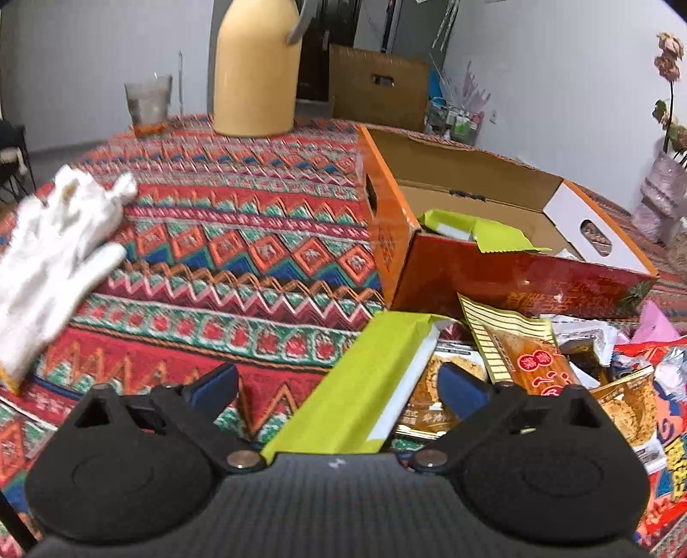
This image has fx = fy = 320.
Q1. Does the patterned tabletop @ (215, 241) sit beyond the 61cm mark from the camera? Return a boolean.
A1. False

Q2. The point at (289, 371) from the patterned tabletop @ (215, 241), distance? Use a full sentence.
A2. The estimated distance from the patterned tabletop @ (215, 241) to the point at (289, 371) is 13.8cm.

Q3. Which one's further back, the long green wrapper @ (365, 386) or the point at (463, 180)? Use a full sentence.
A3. For the long green wrapper @ (365, 386) versus the point at (463, 180), the deeper object is the point at (463, 180).

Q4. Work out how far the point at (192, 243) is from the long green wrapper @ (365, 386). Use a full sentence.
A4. The straight-line distance between the point at (192, 243) and the long green wrapper @ (365, 386) is 19.1cm.

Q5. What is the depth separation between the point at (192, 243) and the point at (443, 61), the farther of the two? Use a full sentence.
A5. The extra depth of the point at (443, 61) over the point at (192, 243) is 207.4cm.

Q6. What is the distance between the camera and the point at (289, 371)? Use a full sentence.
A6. In this image, the depth of the point at (289, 371) is roughly 17.7cm.

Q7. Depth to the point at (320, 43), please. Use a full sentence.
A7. Along the camera's viewing axis, the point at (320, 43) is 356.0cm out.

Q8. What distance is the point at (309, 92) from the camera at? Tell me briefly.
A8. From the lens, the point at (309, 92) is about 374.9cm away.

